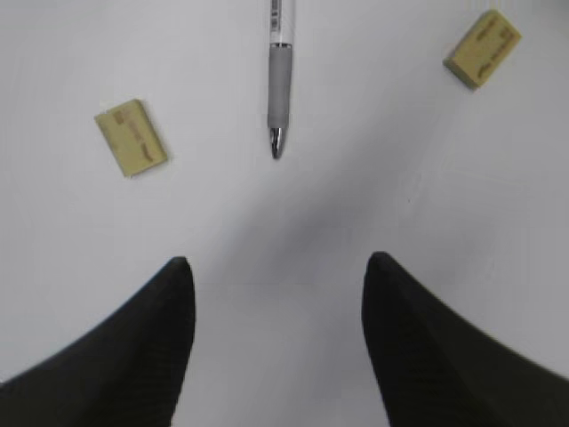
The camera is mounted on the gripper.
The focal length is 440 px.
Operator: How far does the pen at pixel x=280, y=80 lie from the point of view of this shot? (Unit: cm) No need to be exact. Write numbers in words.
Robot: twenty-two centimetres
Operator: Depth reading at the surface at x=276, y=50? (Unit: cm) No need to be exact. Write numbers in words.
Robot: twenty-one centimetres
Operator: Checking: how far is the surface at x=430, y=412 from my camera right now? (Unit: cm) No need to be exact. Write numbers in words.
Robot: eight centimetres
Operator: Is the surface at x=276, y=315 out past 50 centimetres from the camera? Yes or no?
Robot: no
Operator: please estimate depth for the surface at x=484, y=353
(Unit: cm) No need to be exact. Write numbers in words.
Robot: seven centimetres
